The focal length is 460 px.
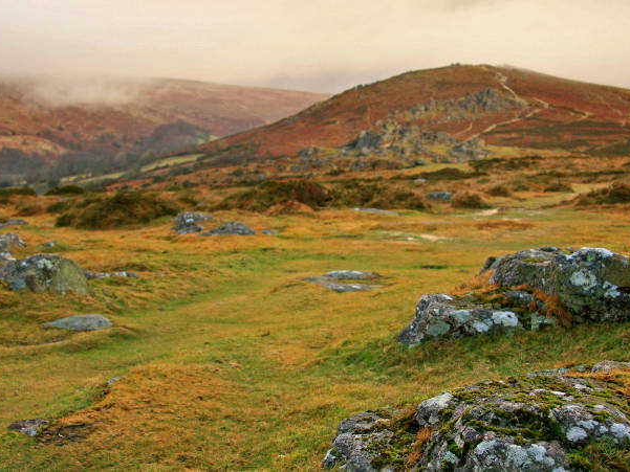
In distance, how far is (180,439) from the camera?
8.07m

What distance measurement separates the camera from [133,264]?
24.6m

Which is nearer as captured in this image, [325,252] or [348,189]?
[325,252]

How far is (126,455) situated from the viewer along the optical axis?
7.55 meters

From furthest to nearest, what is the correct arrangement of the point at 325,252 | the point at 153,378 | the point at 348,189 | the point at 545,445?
the point at 348,189, the point at 325,252, the point at 153,378, the point at 545,445

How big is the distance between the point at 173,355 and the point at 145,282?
1021 cm

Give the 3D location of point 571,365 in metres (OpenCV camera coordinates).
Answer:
(4.20, 2.12, 7.51)

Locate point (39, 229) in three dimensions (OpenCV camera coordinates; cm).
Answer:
(-2535, -57, 4298)

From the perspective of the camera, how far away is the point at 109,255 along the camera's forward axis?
1056 inches

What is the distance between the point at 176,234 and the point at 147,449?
3251cm

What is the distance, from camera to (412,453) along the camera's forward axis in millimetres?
5184

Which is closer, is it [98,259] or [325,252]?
[98,259]

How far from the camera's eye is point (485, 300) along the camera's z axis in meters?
11.1

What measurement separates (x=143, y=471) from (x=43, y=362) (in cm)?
767

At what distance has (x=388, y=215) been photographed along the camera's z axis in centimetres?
4793

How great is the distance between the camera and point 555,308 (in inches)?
385

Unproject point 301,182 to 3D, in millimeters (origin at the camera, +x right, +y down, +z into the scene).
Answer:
(-1702, -6733, 58436)

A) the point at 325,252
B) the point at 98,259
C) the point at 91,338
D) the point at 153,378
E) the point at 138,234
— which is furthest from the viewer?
the point at 138,234

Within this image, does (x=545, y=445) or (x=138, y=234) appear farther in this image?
(x=138, y=234)

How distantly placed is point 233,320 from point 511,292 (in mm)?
10687

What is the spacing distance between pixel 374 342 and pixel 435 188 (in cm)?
5638

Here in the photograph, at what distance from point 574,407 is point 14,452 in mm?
8289

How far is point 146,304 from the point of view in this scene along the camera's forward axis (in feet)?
66.0
